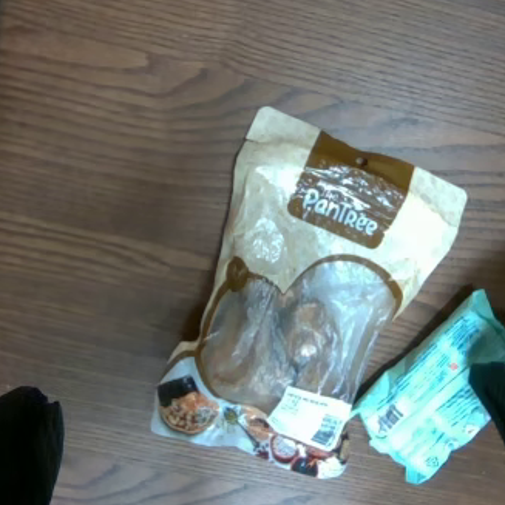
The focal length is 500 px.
Prompt: Which side of the brown snack pouch, left or right from the camera's view, is farther from the teal packet located at (422, 411) for a hand to reach in? Format: JSON
Response: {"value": "left"}

Prompt: If a spotlight sweeping sideways lit the teal packet located at (422, 411) first and then the brown snack pouch, which way was it moving, left or right? Format: JSON
Response: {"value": "left"}

Prompt: A graduated filter darkens the photo progressively toward its bottom edge. Which of the teal packet located at (422, 411) or the brown snack pouch gets darkened more? Format: JSON
Response: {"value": "the teal packet"}

